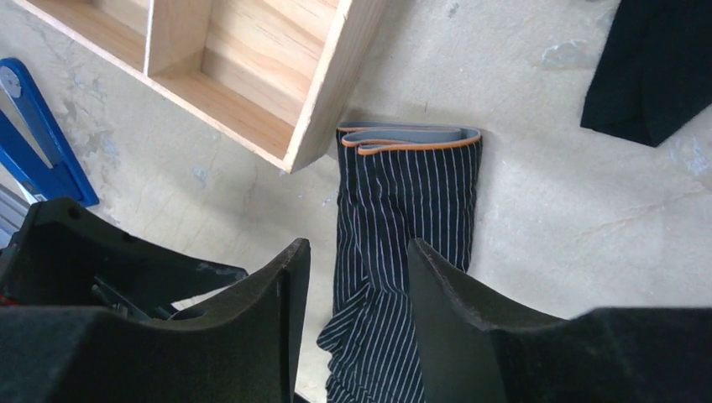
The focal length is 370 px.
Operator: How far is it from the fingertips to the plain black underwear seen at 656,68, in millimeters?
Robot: 144 millimeters
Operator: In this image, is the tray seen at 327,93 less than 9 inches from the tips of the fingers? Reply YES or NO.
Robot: YES
